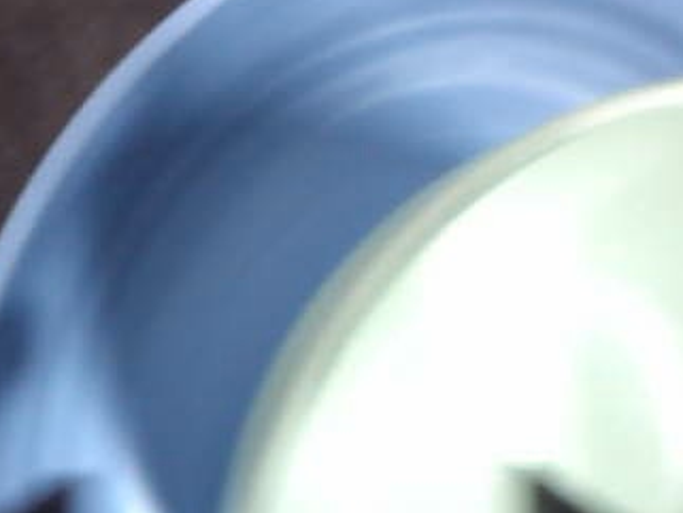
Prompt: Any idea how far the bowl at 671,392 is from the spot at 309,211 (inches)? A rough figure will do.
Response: 3

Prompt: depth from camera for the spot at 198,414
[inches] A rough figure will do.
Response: 6

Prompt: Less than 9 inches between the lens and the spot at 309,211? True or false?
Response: true

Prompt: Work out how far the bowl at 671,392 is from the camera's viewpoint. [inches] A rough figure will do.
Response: 7

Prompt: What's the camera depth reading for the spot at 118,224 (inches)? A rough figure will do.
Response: 6

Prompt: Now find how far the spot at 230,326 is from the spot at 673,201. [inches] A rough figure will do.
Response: 3

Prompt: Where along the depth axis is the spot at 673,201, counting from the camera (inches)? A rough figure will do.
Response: 6

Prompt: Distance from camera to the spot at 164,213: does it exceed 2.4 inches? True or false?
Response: true

